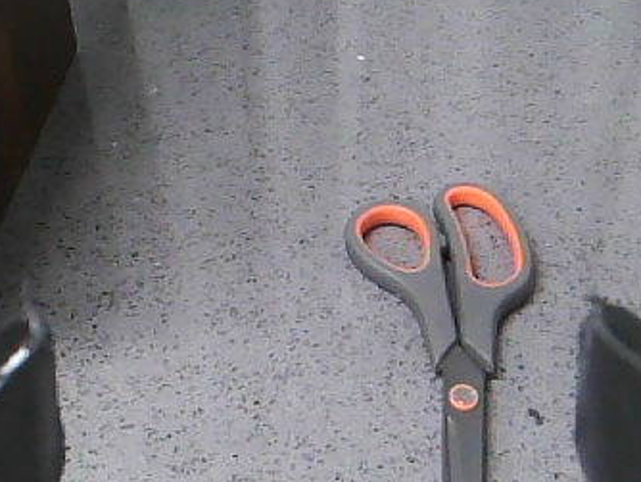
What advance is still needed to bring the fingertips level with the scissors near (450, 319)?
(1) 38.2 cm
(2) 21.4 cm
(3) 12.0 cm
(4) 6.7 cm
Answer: 2
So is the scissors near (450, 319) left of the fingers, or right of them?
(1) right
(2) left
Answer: 1
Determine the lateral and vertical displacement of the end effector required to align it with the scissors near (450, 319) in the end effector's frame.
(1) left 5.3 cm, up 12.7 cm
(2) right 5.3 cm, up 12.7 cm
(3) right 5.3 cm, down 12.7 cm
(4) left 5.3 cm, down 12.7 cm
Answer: 3
